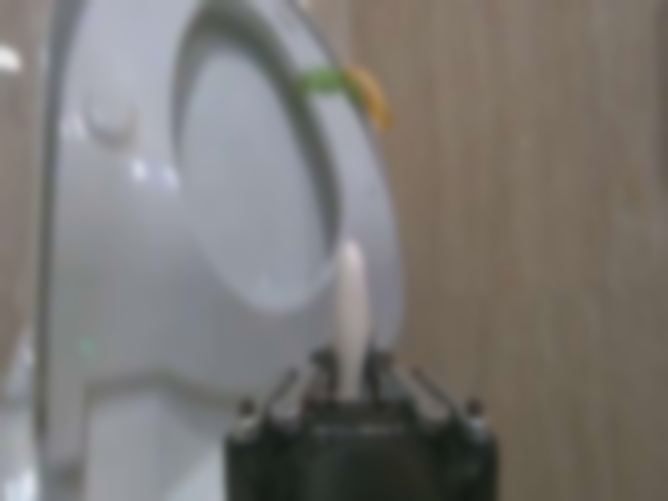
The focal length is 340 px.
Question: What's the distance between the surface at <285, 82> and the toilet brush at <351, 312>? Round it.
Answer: 35 cm.

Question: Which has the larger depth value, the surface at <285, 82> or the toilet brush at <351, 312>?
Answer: The surface at <285, 82>.

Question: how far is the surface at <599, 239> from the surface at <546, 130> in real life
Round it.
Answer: 16 cm.

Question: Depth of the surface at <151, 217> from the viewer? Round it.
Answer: 27 cm.

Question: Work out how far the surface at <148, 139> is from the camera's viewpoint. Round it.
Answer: 28 cm.

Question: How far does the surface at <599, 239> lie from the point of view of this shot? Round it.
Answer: 52 cm.

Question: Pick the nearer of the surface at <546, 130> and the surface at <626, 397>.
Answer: The surface at <626, 397>.

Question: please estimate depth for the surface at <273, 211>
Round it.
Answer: 42 cm.

